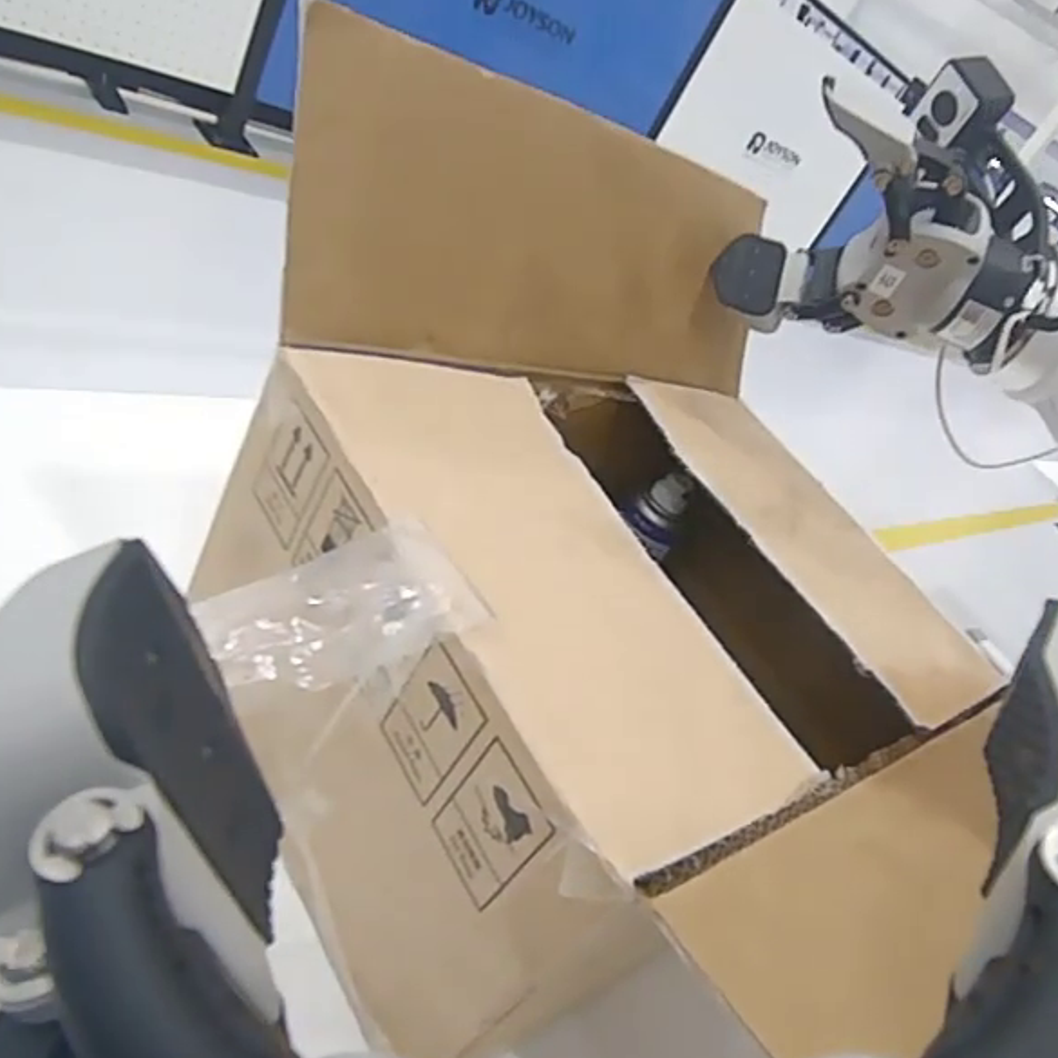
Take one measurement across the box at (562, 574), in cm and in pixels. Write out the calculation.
Physical size ≈ 36.5 cm
Edges: (221, 509), (978, 653)
Size in the image = √((978 - 221)² + (653 - 509)²) = 771 px
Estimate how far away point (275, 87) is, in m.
2.275
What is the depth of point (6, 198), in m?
1.665
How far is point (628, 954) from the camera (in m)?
0.230
